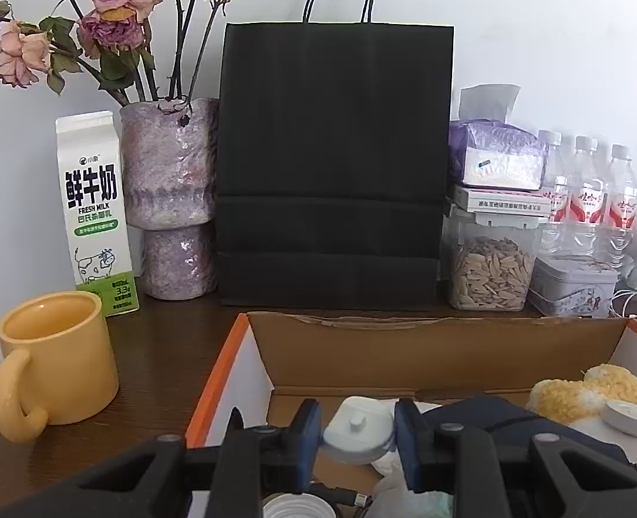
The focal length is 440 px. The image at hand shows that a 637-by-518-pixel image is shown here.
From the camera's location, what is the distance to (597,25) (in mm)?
480

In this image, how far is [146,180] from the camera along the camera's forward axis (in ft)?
1.514

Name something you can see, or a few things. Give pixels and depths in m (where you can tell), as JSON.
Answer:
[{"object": "cardboard box", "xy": [437, 347], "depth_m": 0.318}, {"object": "small white gadget", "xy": [358, 429]}]

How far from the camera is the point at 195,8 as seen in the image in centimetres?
50.7

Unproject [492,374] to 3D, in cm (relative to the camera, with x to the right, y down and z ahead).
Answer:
(13.9, 9.2, 32.3)

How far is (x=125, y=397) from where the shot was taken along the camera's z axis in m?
0.325

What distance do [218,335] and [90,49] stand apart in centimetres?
38.0

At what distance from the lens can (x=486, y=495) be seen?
0.209 ft

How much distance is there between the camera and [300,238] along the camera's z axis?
1.598 feet

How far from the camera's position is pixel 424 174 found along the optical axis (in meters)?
0.453

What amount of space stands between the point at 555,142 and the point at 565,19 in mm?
194

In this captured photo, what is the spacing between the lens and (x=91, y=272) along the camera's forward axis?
1.464ft

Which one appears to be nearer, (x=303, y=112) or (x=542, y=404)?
(x=542, y=404)

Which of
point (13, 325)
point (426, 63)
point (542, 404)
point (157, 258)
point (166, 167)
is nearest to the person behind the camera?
point (542, 404)

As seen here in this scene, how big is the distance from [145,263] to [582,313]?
0.544m

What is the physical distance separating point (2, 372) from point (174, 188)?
28.4 centimetres

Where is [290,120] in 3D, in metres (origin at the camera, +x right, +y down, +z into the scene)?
(-0.032, -0.150, 0.457)

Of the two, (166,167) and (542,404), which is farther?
(166,167)
